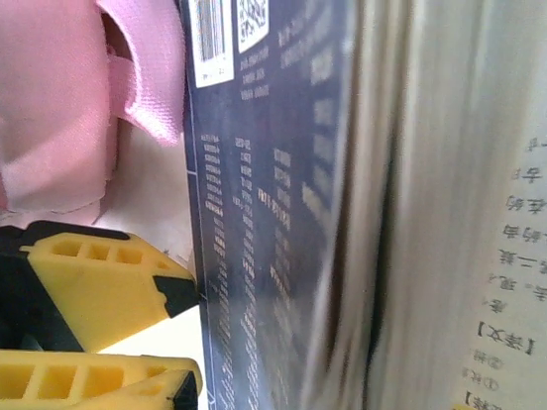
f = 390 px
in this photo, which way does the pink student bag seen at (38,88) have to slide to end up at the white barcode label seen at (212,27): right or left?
Right.
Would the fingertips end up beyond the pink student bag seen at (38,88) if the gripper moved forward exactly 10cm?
Yes.
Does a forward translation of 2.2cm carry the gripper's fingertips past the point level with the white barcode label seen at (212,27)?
No.
